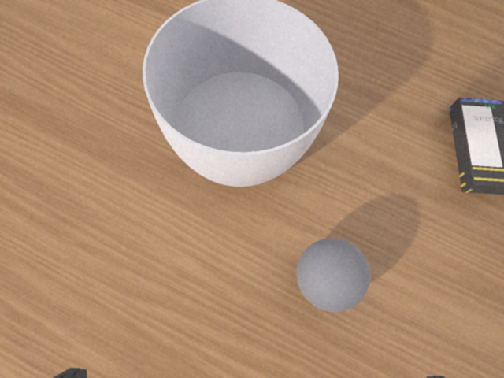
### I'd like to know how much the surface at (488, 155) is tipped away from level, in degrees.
0

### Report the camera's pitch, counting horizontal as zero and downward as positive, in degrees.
69

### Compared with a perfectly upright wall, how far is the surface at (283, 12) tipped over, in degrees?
0

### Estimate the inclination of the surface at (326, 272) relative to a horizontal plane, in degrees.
23

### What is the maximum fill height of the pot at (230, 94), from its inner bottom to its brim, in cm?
6

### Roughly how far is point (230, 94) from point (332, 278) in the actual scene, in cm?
15

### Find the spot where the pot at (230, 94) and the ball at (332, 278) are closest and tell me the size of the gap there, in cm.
5

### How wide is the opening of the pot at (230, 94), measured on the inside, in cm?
10

